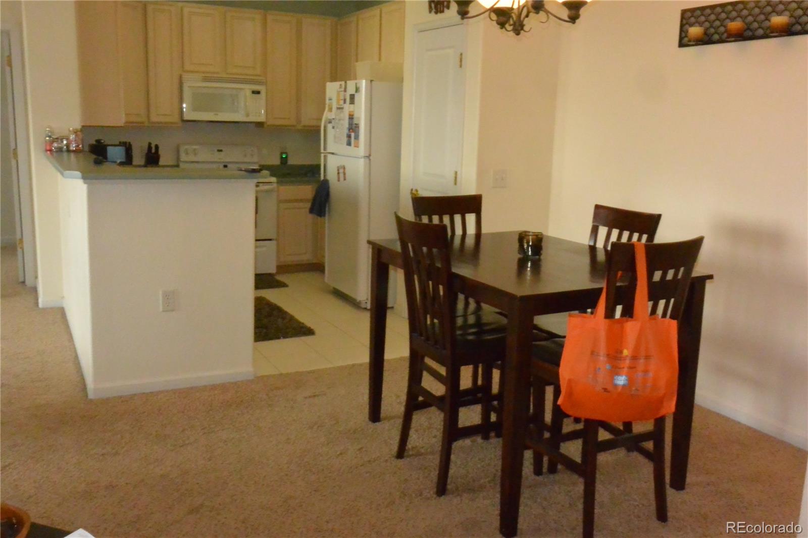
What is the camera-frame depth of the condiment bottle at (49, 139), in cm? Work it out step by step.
Edges: (49, 126), (49, 152)
Real span parallel to the image plane: about 18.5 cm
Apparent span = 152 - 126 = 26 px
Focal length: about 740 px
Distance = focal length * real span / apparent span = 740 * 18.5 / 26 = 526.5 cm
